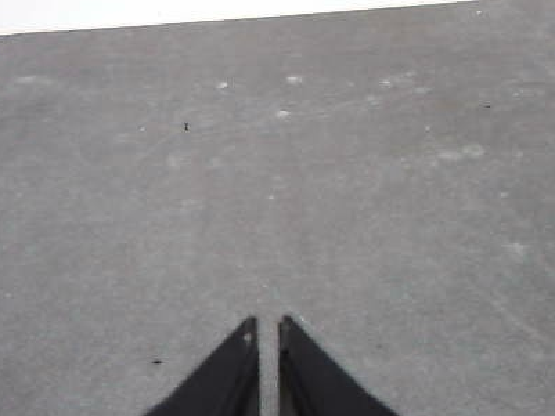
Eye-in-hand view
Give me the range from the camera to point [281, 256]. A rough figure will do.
34 cm
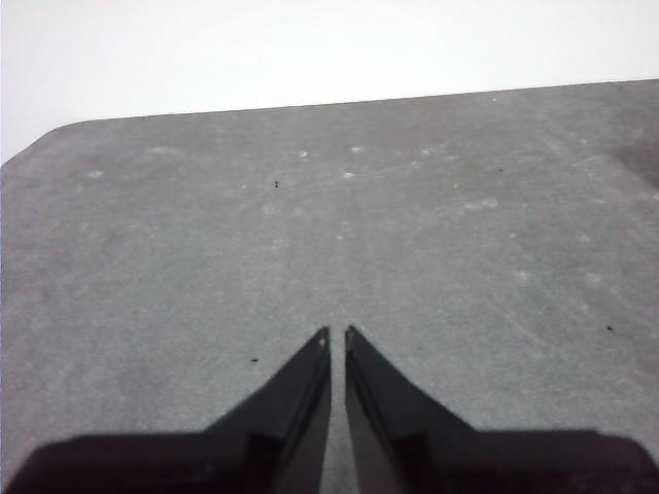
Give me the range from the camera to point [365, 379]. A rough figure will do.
10 cm
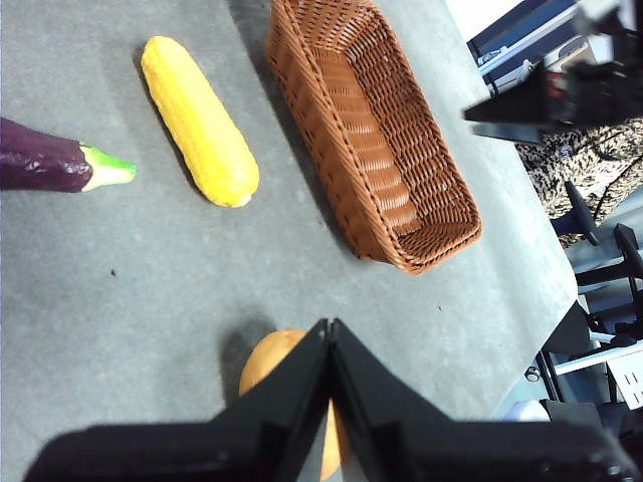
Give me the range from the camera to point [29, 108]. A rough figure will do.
27 cm
